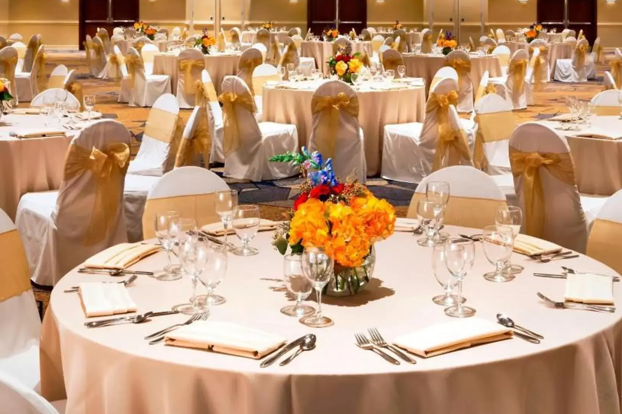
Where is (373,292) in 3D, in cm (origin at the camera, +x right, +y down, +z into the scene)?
(17, 23, 256)

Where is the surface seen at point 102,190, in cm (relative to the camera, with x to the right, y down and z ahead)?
(-106, -9, 486)

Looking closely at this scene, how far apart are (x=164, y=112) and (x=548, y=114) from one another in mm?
7473

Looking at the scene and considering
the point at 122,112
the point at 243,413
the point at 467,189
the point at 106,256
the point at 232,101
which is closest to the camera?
the point at 243,413

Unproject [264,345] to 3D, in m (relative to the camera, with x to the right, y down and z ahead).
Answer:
(-0.10, 0.30, 2.08)

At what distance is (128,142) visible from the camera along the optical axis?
4873mm

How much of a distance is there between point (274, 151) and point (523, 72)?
18.4 ft

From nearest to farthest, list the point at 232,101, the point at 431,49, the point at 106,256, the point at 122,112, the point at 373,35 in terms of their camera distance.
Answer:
the point at 106,256 < the point at 232,101 < the point at 122,112 < the point at 431,49 < the point at 373,35

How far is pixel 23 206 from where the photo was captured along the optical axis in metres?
5.17

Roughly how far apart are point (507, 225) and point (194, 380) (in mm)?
1049

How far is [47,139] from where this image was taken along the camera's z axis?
5393 millimetres

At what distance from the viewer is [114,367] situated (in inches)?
84.5

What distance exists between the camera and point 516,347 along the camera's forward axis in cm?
210

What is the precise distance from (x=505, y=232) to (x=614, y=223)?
0.71 m

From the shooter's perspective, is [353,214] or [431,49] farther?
[431,49]

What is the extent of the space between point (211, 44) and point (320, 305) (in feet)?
39.6

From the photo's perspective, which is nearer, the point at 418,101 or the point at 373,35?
the point at 418,101

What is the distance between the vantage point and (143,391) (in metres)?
2.10

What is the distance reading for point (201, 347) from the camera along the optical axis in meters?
2.10

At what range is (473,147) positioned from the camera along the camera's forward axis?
7.18 metres

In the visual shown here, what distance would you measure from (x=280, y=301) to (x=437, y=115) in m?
5.18

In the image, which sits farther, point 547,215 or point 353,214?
point 547,215

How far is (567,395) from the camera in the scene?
83.8 inches
